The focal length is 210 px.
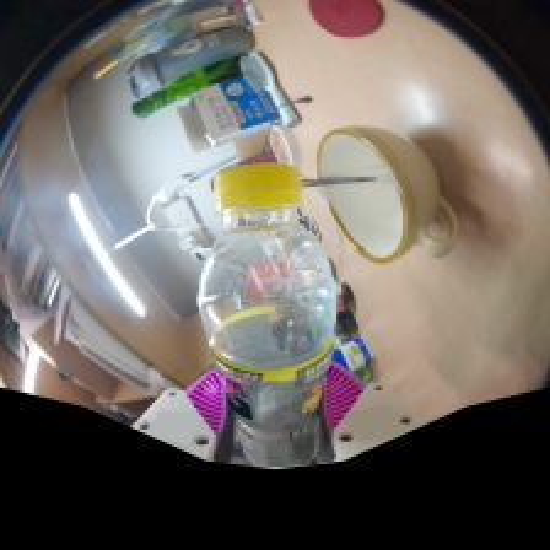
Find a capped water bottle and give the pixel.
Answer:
(266, 308)

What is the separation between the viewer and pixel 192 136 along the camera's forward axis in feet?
0.98

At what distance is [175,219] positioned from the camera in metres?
0.60

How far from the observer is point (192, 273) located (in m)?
0.71

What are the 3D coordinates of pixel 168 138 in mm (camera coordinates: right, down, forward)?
(-311, -388, 464)

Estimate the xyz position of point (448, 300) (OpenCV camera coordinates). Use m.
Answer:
(0.163, 0.026, 0.152)

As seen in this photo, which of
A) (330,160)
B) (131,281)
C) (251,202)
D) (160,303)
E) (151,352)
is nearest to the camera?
(251,202)

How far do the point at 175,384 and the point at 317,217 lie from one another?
0.52m

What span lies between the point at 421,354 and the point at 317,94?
36.0 centimetres

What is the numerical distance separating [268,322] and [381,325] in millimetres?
315

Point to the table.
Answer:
(480, 99)

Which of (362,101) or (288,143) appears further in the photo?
(288,143)

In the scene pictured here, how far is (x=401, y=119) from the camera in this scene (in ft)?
0.37

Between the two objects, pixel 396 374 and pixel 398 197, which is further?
pixel 396 374

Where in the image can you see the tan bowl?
[381, 192]

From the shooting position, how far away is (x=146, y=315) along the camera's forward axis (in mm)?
479

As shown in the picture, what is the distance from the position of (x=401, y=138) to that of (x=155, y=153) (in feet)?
2.07

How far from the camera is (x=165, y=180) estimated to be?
0.53 m

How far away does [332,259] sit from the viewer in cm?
43.0

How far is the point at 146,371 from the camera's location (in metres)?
0.36
